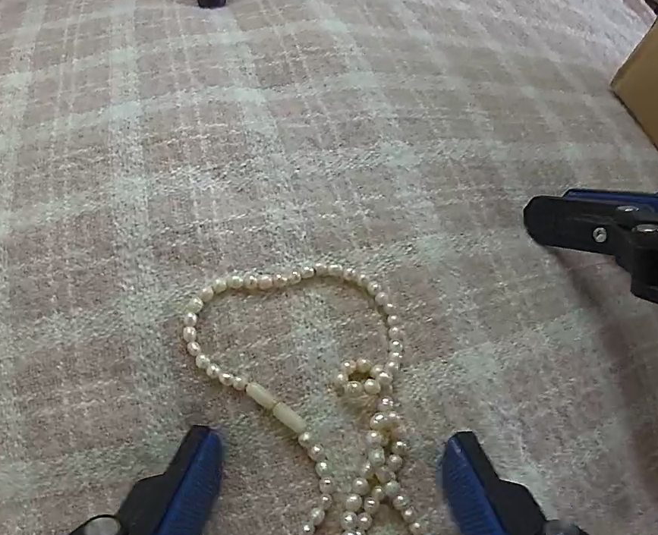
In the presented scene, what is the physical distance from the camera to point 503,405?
13.0 centimetres

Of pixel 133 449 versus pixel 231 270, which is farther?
pixel 231 270

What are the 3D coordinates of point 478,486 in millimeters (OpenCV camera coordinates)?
(32, 45, 87)

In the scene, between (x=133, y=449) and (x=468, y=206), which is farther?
(x=468, y=206)

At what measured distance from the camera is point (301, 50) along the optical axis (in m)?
0.19

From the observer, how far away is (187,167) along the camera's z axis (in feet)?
0.48

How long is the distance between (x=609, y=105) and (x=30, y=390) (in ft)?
1.02

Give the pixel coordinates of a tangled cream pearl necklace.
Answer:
[342, 448]

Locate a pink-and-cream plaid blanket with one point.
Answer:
[23, 183]

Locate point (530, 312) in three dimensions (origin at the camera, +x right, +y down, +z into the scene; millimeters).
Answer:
(68, 14, 147)

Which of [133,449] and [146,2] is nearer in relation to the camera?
[133,449]

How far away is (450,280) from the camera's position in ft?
0.48

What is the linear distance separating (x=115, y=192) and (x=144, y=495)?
96 millimetres

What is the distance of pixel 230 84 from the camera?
17.2 centimetres

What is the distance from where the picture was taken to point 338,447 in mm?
115

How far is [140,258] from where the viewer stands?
0.424 feet

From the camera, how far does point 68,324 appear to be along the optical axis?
11.6 centimetres

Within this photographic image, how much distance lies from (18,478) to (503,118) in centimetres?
22.6

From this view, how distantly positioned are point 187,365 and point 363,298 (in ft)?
0.18
